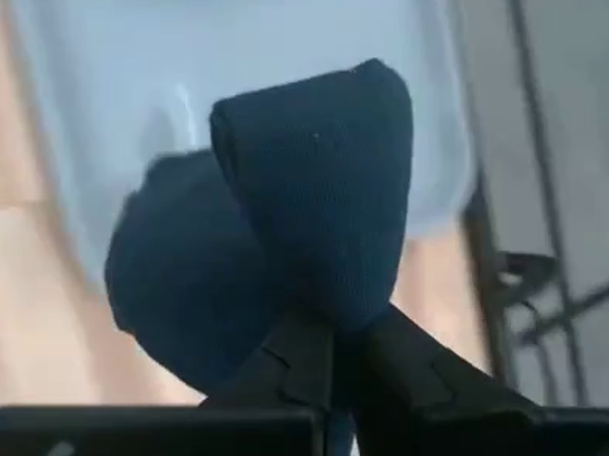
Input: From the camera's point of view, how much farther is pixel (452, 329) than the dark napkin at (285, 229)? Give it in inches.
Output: 15.7 in
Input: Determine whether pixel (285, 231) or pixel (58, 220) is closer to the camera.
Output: pixel (285, 231)
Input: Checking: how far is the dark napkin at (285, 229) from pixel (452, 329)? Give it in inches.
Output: 17.2 in
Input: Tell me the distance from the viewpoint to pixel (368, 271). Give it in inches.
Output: 3.6 in
